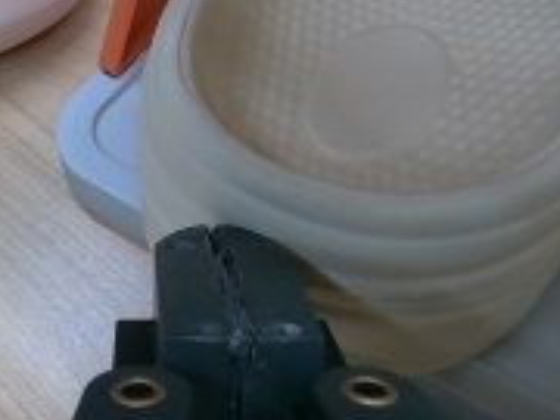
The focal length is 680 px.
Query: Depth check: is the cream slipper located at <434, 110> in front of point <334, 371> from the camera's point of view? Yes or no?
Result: no
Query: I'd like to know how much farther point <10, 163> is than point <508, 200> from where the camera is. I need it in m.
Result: Approximately 0.075 m.
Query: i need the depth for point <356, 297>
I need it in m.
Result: Estimated at 0.093 m.
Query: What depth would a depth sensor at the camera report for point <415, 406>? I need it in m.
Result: 0.073 m or so.
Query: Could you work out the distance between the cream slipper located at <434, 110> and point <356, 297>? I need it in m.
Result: Roughly 0.051 m.
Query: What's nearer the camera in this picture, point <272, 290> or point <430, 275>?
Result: Point <272, 290> is closer to the camera.
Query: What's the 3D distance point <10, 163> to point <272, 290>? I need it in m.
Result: Close to 0.120 m.
